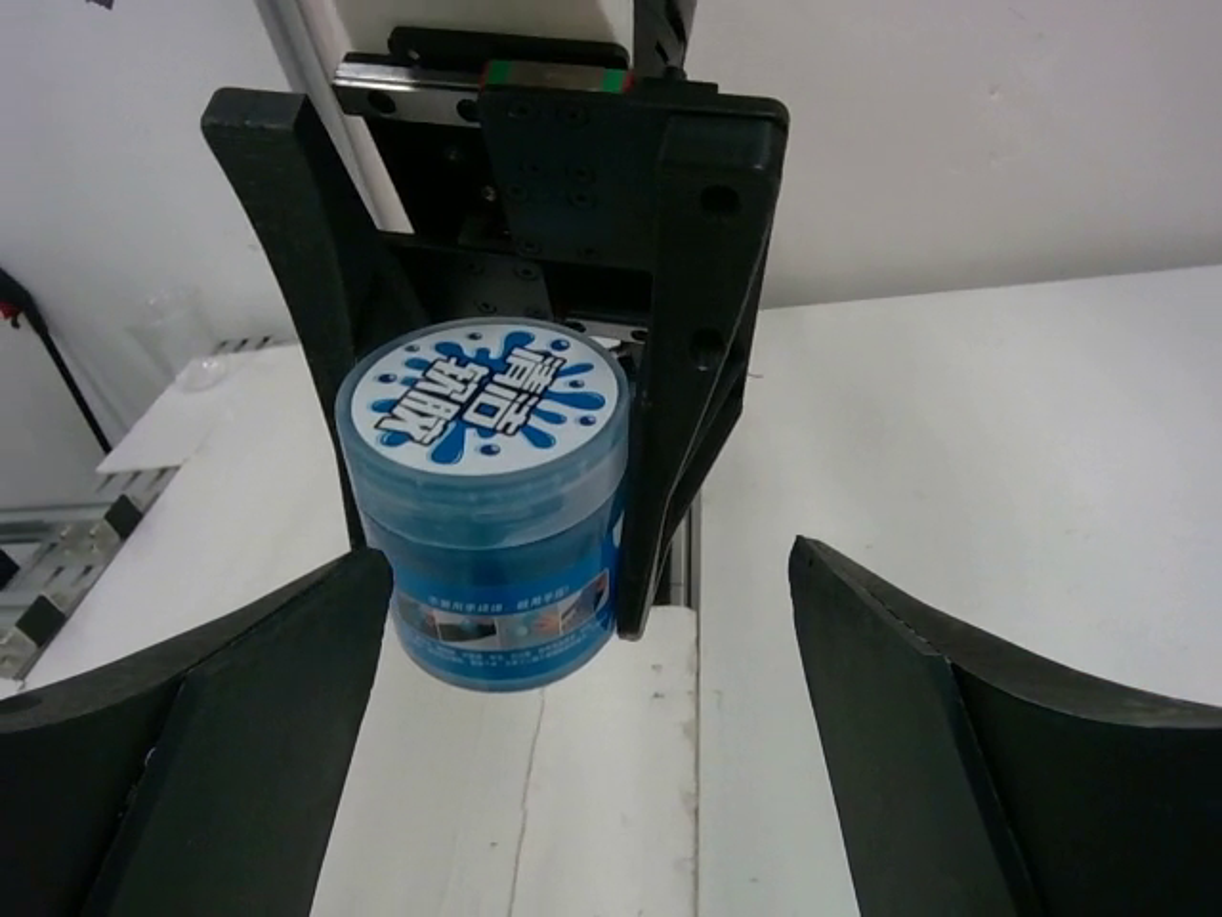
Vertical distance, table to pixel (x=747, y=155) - 0.36m
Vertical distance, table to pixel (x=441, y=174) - 0.35m
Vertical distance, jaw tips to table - 0.30m
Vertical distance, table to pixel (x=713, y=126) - 0.36m
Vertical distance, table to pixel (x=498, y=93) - 0.37m
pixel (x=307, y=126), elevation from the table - 0.37m
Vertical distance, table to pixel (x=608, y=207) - 0.34m
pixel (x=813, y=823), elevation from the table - 0.00m
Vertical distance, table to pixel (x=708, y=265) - 0.33m
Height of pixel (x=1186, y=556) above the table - 0.00m
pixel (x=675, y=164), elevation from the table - 0.36m
